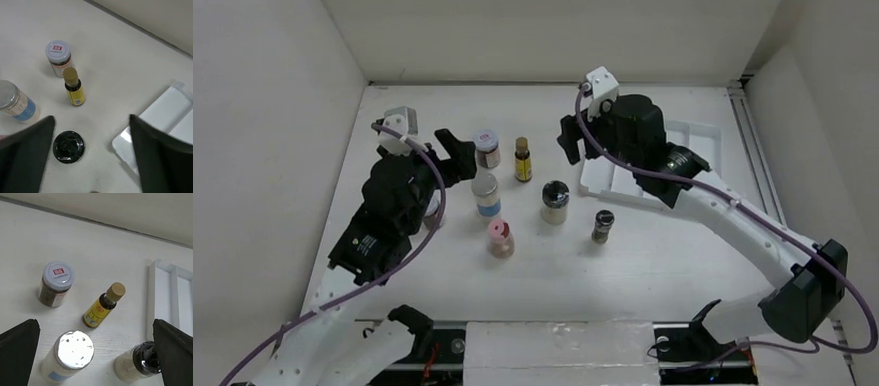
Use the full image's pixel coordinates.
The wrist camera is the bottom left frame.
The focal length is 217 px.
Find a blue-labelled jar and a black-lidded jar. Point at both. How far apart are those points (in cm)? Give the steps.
Blue-labelled jar: at (74, 352), depth ≈ 30.5 cm
Black-lidded jar: at (144, 359), depth ≈ 38.4 cm
Gap in the image plane ≈ 11.8 cm
Depth gap = 38.4 - 30.5 = 7.9 cm
Straight-line distance = √(gap in the image plane² + depth gap²) = √(11.8² + 7.9²) = 14.2 cm
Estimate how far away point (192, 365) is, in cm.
8.5
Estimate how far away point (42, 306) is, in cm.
47.5
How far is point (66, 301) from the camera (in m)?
0.504
